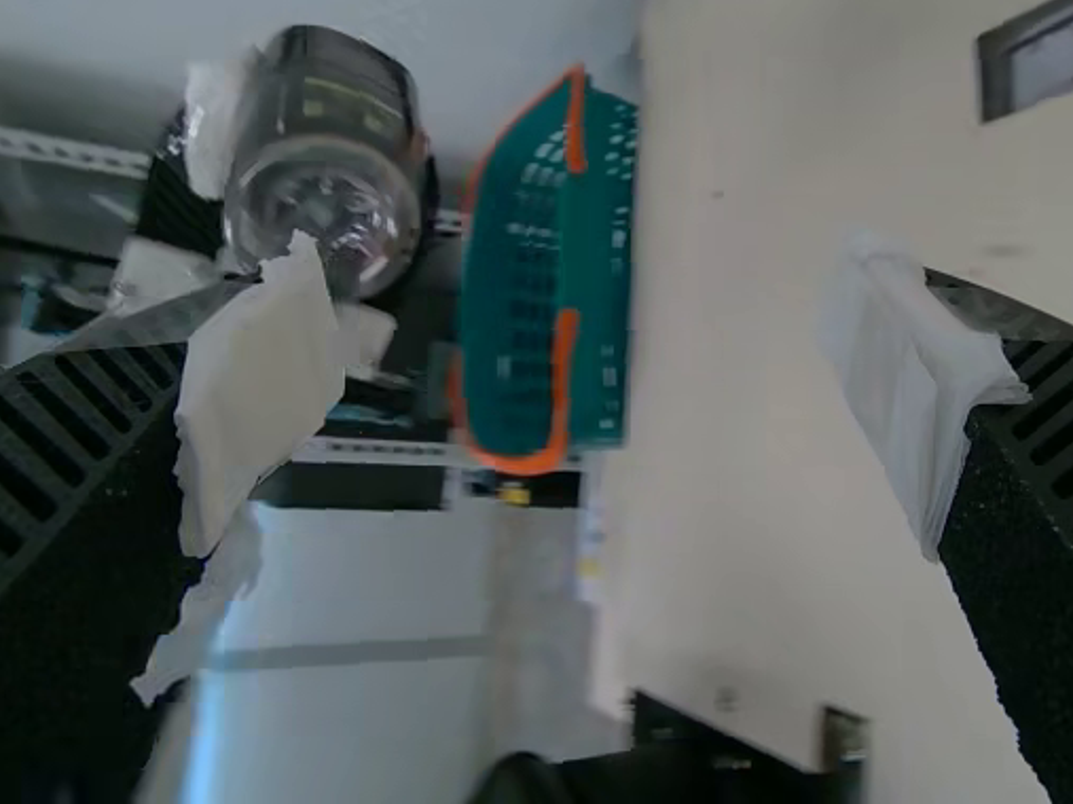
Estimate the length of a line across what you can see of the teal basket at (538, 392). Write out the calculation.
True size: about 38.3 cm
Opposite edges: (534, 473), (558, 78)
Size in pixels = sqrt((558 - 534)^2 + (473 - 78)^2) = 396 px
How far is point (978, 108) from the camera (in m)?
0.432
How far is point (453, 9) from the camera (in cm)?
89.7
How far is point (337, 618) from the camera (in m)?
2.433
